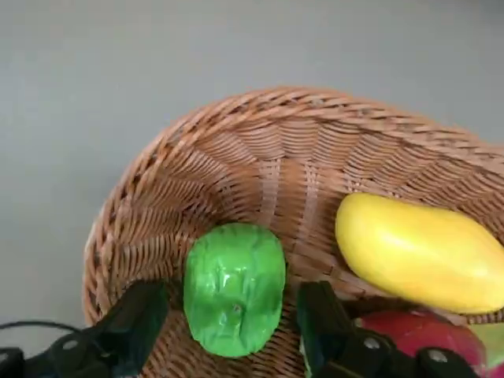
The breadth of the green apple is about 5.7cm.
